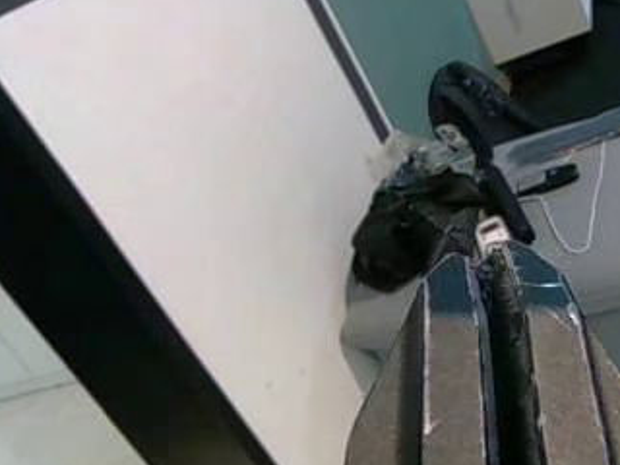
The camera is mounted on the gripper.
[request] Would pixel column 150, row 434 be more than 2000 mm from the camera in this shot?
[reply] no
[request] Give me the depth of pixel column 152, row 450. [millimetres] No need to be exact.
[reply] 1052
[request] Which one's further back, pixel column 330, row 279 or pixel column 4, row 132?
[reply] pixel column 330, row 279
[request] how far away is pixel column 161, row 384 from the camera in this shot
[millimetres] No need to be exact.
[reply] 996
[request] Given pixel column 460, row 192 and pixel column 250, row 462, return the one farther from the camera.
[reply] pixel column 460, row 192
